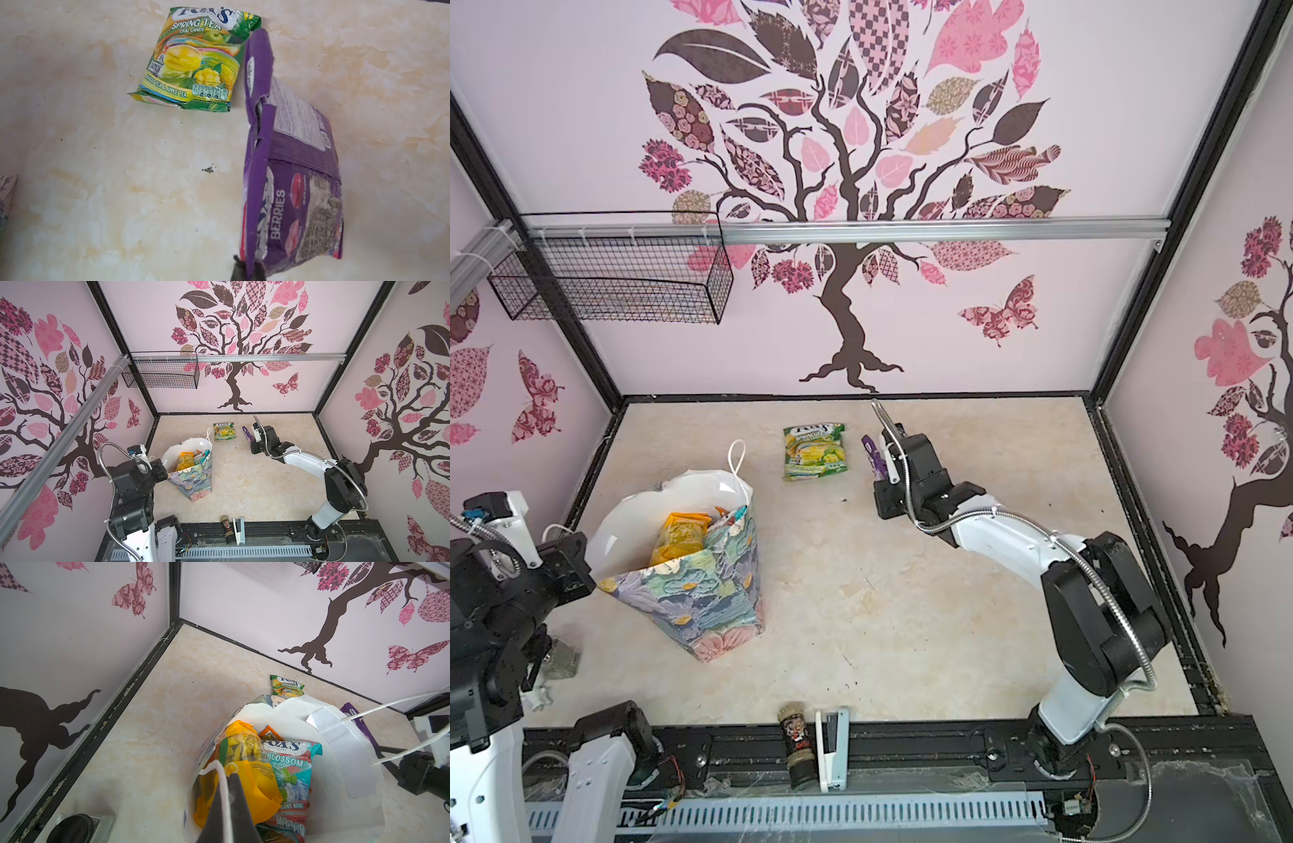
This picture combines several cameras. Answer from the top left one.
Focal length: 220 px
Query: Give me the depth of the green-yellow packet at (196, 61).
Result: 0.262 m.
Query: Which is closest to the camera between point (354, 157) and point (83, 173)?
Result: Point (354, 157).
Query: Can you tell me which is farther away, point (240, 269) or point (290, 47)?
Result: Point (290, 47).
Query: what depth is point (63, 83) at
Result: 0.348 m.
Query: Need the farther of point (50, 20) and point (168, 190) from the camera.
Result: Point (50, 20).
